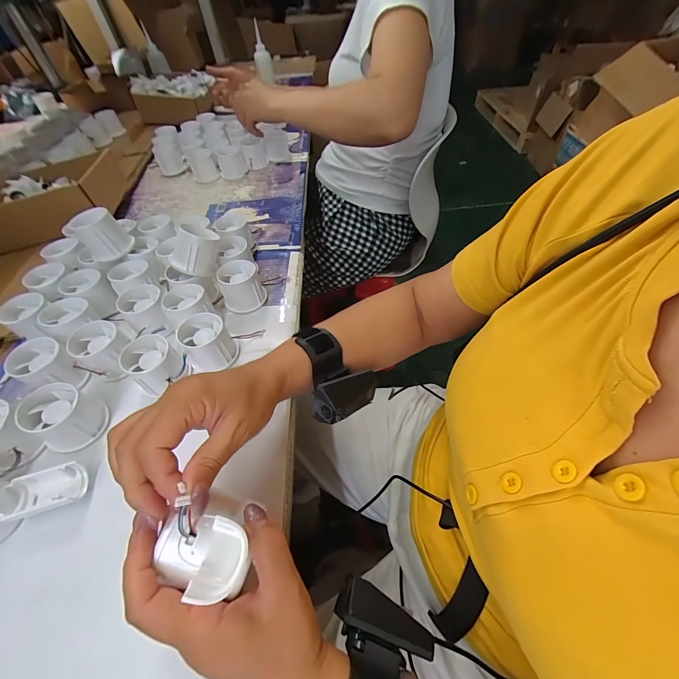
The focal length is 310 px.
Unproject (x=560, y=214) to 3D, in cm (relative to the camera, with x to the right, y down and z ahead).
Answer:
(14.5, -8.2, 20.2)

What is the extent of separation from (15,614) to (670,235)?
1.646ft

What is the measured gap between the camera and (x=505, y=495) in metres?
0.191

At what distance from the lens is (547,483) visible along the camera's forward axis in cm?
17.7

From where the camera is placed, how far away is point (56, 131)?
2.522ft

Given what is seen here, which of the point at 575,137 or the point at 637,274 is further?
the point at 575,137

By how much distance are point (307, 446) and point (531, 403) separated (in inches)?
14.64

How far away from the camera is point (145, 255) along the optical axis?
1.404 ft

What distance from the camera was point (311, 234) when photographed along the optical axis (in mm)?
778

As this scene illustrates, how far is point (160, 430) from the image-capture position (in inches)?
7.28

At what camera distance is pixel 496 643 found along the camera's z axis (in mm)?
257

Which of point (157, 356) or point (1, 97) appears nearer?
point (157, 356)

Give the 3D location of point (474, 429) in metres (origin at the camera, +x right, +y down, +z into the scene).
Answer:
(0.099, 0.066, 0.226)

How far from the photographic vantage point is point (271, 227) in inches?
21.83

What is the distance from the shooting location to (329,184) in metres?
0.767

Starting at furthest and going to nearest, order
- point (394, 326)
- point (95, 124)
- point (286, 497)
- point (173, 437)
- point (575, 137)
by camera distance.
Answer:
point (575, 137) → point (95, 124) → point (394, 326) → point (286, 497) → point (173, 437)

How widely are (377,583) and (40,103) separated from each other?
5.161ft

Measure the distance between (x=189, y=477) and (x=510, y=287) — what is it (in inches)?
10.50

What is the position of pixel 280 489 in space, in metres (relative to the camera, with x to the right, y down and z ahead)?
(-0.057, 0.145, 0.298)

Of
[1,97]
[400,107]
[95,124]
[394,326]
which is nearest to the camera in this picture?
[394,326]

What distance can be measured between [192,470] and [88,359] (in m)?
0.243

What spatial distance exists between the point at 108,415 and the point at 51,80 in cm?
137.3

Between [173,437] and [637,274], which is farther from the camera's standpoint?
[173,437]
